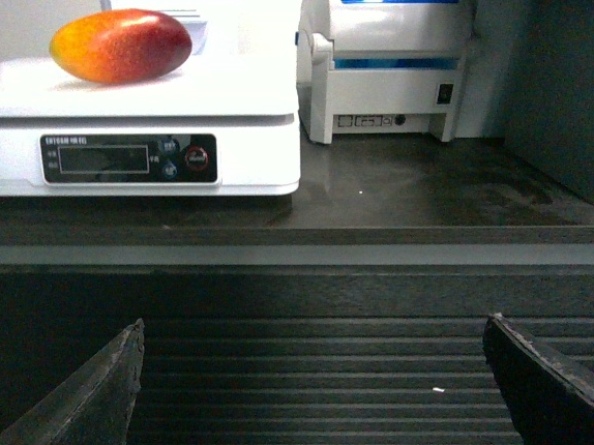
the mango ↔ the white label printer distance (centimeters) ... 27.7
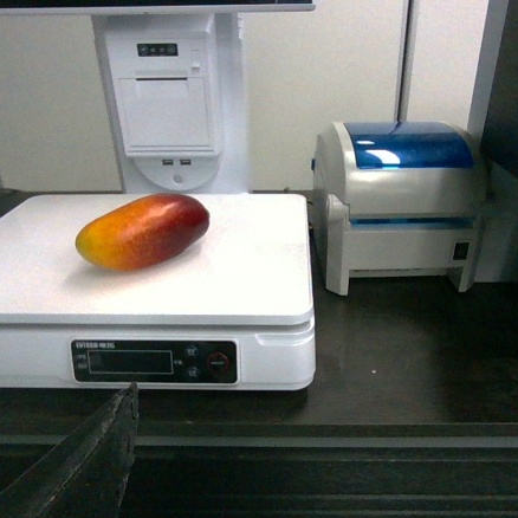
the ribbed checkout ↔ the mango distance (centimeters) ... 28.3
